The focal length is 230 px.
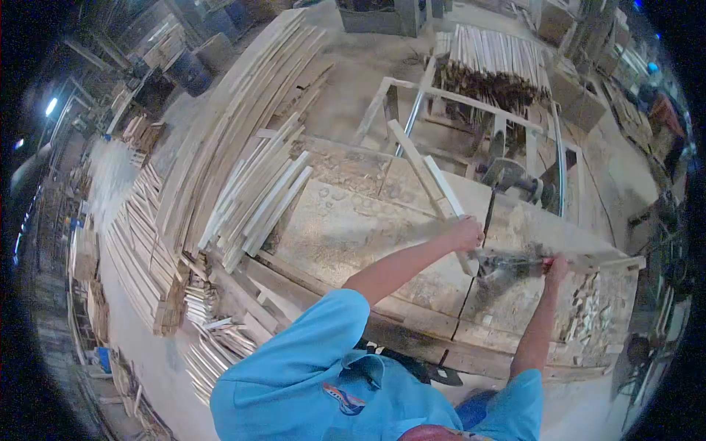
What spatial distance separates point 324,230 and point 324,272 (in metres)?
0.133

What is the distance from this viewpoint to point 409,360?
1.693 feet

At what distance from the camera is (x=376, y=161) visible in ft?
2.536

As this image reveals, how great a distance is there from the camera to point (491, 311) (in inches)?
21.12

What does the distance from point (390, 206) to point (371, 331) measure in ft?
1.237

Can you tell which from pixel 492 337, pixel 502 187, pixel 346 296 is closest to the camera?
pixel 346 296

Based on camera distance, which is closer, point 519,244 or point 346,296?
point 346,296

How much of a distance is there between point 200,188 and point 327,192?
1345mm

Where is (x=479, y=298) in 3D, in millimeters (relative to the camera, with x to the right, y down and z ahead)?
(356, 254, 560)

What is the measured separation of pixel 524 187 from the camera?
27.79 inches

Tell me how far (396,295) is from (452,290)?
0.164 m

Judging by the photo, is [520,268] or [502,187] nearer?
[520,268]

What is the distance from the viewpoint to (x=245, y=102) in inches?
59.98

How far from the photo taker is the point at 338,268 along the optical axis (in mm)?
660

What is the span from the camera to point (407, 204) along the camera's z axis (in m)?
0.683

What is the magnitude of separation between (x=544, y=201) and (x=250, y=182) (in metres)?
1.151

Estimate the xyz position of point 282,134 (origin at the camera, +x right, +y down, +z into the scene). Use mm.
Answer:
(-308, -317, 850)

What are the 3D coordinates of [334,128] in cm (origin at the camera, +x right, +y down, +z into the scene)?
(-20.7, -72.0, 185.9)

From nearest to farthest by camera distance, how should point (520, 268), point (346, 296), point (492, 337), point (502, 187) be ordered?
1. point (346, 296)
2. point (492, 337)
3. point (520, 268)
4. point (502, 187)

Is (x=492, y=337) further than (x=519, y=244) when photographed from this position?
No

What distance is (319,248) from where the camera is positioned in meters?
0.690

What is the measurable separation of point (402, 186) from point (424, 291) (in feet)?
1.092

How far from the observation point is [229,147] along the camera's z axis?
1547mm
